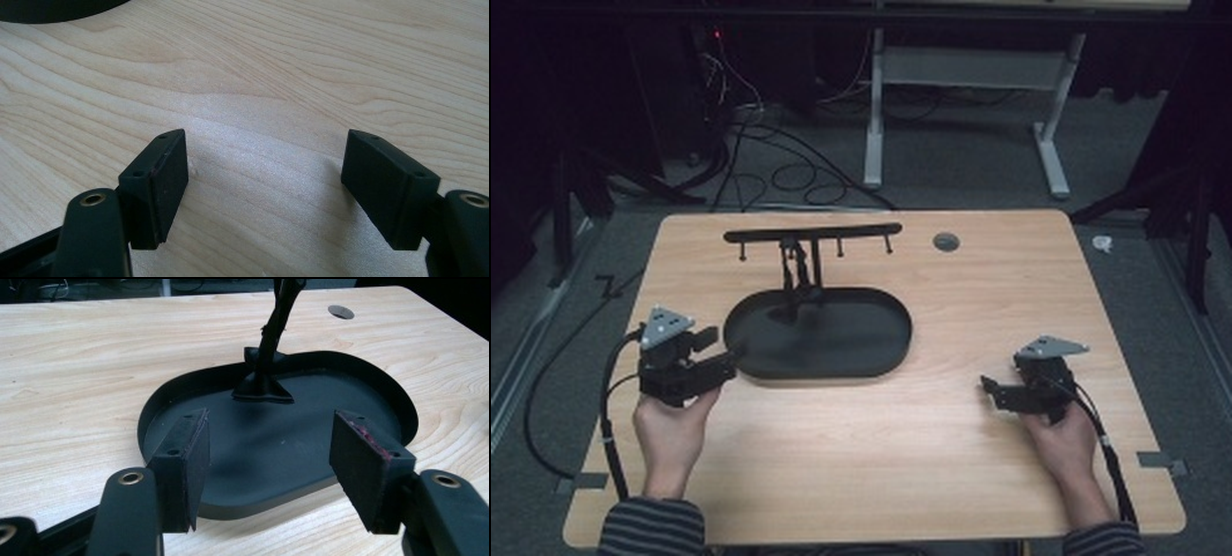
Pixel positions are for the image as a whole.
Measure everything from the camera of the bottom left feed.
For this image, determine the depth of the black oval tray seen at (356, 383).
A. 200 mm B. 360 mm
B
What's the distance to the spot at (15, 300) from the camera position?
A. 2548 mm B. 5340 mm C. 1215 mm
C
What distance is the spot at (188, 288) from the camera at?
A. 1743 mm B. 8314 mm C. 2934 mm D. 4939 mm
A
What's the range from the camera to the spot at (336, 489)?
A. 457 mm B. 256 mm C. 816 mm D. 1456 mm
B
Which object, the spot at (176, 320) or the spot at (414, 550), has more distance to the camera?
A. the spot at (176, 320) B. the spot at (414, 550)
A
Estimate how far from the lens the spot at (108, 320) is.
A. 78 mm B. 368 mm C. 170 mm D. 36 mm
B
